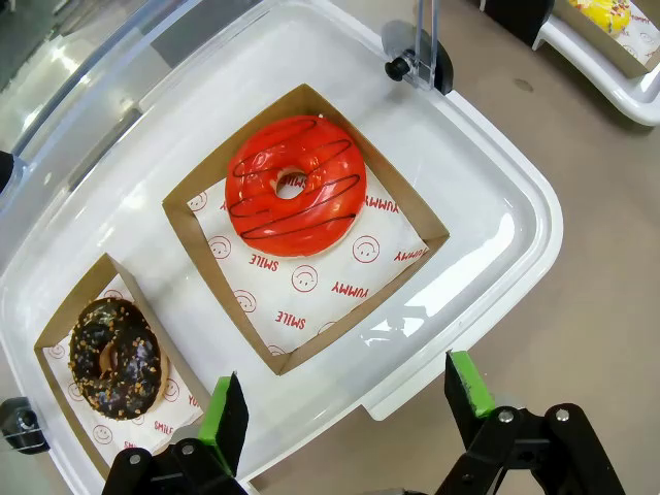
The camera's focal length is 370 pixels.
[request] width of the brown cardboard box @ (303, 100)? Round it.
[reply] About 14 cm, judging by the image.
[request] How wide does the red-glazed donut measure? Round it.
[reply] Somewhere near 9 cm.
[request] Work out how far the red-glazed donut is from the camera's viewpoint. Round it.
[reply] 22 cm from the camera.
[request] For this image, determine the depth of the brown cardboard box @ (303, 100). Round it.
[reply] Estimated at 24 cm.
